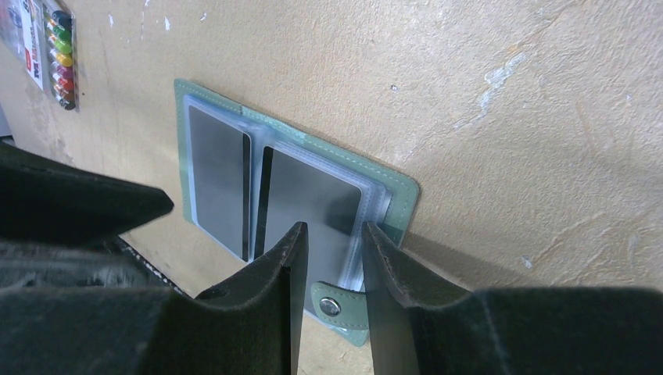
extra camera distance the spot at pixel (4, 131) compared to the spot at pixel (74, 323): 496 millimetres.
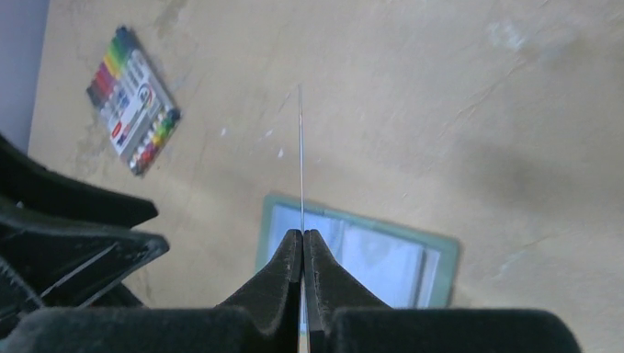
extra camera distance the spot at pixel (237, 188) compared to the spot at pixel (366, 1): 71 millimetres.
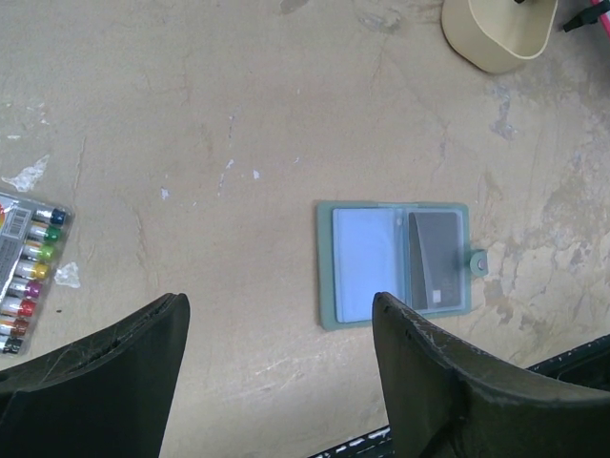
extra camera distance the spot at pixel (534, 186) compared to the spot at pixel (81, 386): 363 millimetres.
